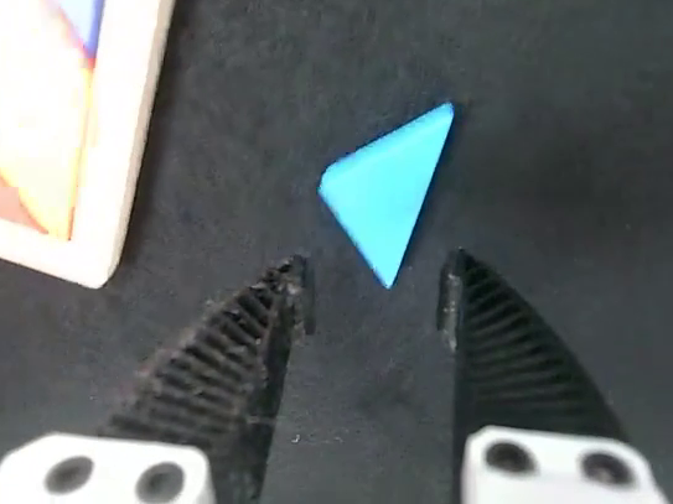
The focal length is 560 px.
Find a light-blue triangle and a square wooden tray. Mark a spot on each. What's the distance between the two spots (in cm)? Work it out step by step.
Light-blue triangle: pixel (387, 188), depth ≈ 13.7 cm
Square wooden tray: pixel (133, 97), depth ≈ 13.2 cm
Gap across the image ≈ 6.4 cm
Depth gap = 13.7 - 13.2 = 0.5 cm
Total distance = √(gap across the image² + depth gap²) = √(6.4² + 0.5²) = 6.4 cm
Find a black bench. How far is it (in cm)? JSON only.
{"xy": [604, 58], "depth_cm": 12.8}
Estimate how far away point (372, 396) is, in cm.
18.3
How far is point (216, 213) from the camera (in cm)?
15.3
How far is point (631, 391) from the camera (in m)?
0.175
